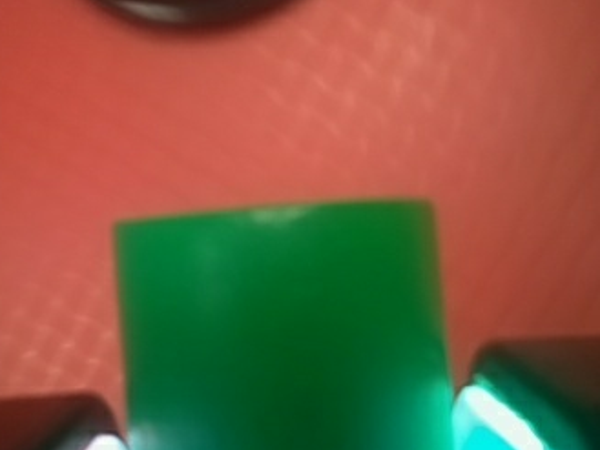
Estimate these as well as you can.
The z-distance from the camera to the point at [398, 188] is 5.3 in.
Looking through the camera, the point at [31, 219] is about 5.6 in away.
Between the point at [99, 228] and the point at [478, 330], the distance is 3.6 in.
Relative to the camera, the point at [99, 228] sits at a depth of 5.6 in.
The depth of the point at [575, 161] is 5.2 in.
